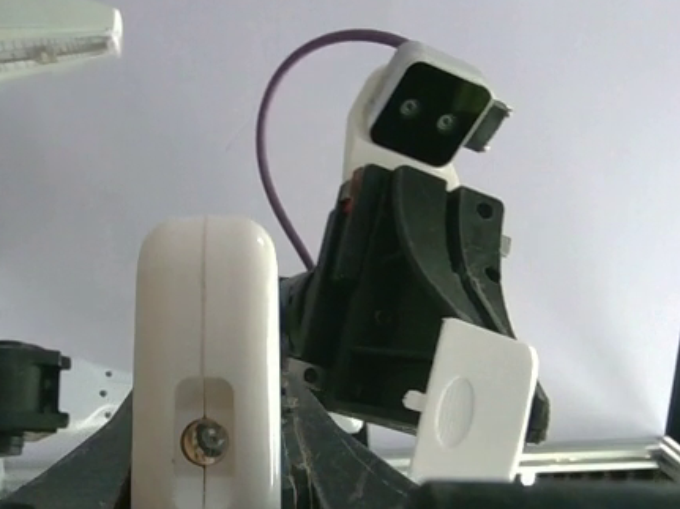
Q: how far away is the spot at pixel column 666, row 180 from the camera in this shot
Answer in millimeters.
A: 950 mm, roughly.
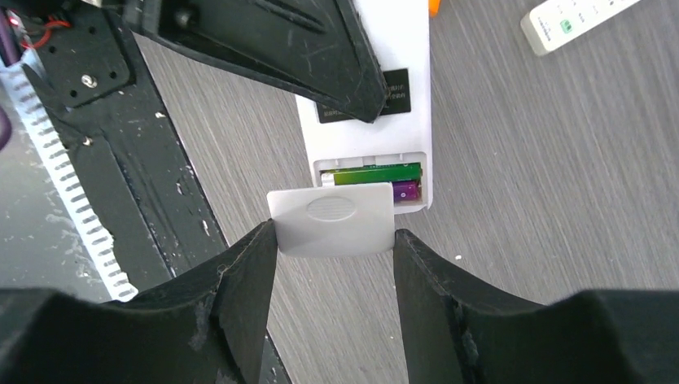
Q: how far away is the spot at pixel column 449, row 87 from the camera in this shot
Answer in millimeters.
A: 295 mm, roughly.
